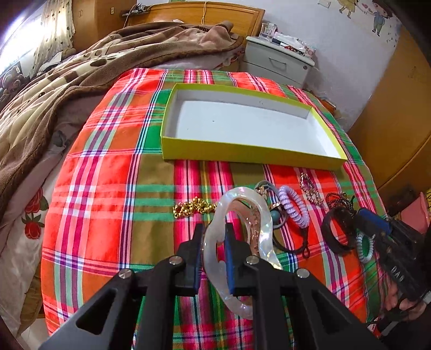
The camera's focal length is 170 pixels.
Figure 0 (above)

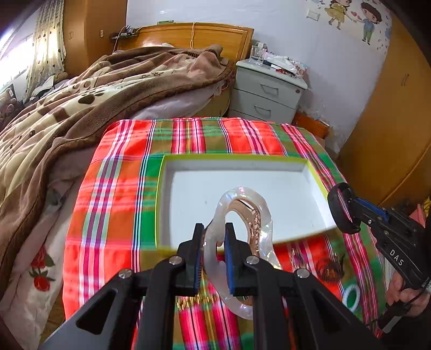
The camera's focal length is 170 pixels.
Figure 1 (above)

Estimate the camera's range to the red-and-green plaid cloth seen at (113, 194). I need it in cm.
23.2 centimeters

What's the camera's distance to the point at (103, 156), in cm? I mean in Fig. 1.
27.3 centimeters

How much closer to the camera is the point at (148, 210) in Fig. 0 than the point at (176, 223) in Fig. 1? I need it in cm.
6.2 centimeters

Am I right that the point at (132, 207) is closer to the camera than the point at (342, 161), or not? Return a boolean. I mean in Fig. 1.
true

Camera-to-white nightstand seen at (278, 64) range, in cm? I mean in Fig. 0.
69.2 centimeters

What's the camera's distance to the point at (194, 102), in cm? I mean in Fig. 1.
59.7 centimeters

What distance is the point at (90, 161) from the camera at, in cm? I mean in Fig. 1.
35.0 centimeters

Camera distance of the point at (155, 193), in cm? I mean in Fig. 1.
24.5 centimeters

